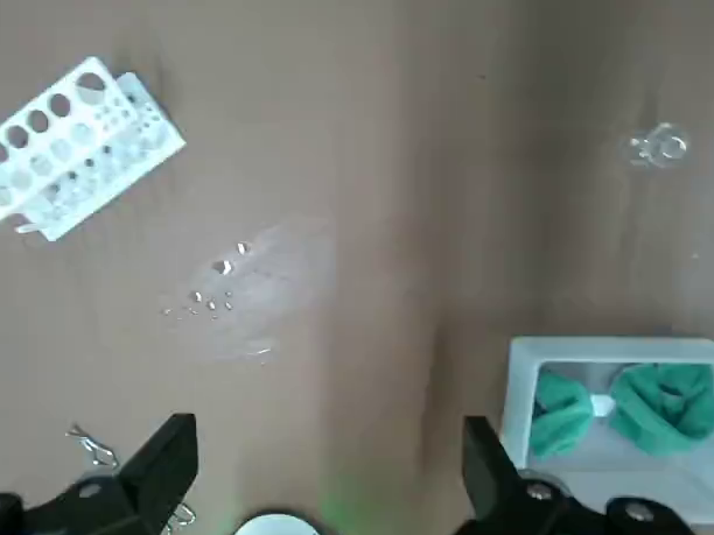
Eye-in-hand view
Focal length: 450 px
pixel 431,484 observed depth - 700 millimetres
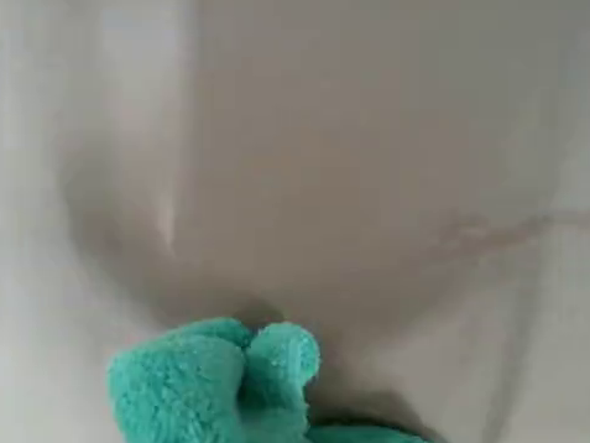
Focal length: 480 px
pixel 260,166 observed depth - 125 millimetres
